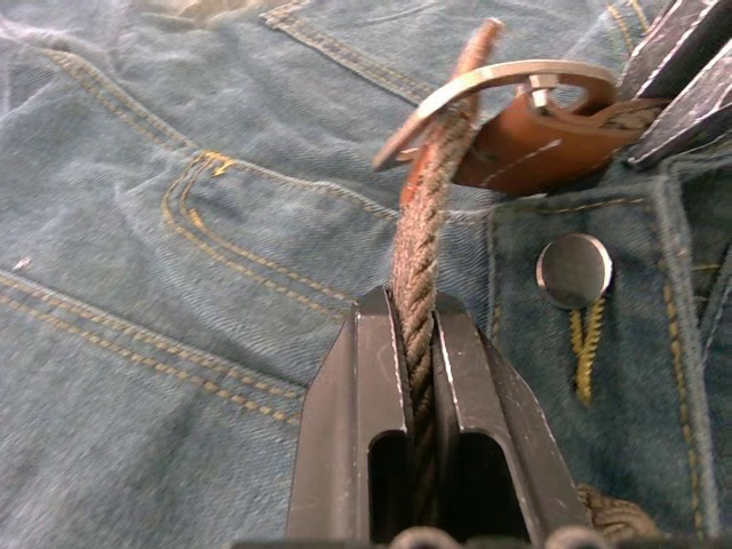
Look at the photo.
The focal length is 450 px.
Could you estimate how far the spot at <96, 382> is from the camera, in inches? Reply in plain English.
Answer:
From the viewpoint of this photo, the spot at <96, 382> is 4.5 in away.
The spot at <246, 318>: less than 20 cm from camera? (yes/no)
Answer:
Yes
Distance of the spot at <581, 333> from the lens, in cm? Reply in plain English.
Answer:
The spot at <581, 333> appears at a camera distance of 9.8 cm.
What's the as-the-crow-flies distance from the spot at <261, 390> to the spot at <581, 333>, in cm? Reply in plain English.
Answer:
Going straight from the spot at <261, 390> to the spot at <581, 333> covers 7.4 cm.
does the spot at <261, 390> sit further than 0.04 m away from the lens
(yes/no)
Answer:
Yes
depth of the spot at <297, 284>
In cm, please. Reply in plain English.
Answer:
The spot at <297, 284> lies at roughly 12.1 cm from the camera.
